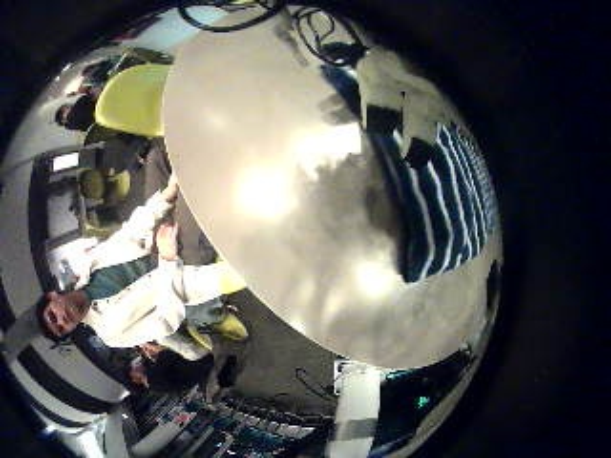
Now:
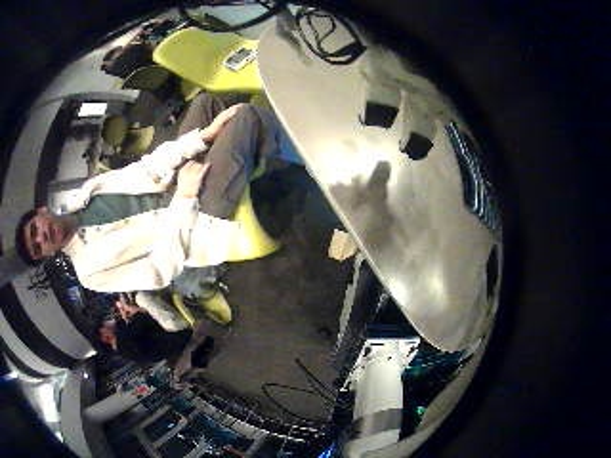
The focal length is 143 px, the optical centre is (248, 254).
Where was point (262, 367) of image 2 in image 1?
[288, 371]
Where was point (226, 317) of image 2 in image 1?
[242, 334]
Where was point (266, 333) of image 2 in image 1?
[282, 340]
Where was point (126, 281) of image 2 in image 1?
[143, 334]
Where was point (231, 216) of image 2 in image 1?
[213, 260]
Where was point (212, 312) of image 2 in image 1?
[228, 332]
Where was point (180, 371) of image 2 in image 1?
[210, 393]
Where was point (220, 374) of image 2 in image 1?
[251, 387]
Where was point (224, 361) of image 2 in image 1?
[252, 373]
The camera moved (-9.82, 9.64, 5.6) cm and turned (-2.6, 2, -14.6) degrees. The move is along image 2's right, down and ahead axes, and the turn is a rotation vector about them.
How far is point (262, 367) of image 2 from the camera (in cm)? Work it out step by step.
Same point in image 1: (288, 371)
Lens distortion: too large to triangulate
Depth by eye: about 143.7 cm
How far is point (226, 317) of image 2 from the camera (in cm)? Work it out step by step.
Same point in image 1: (242, 334)
Lens distortion: too large to triangulate
Depth by eye: about 138.1 cm
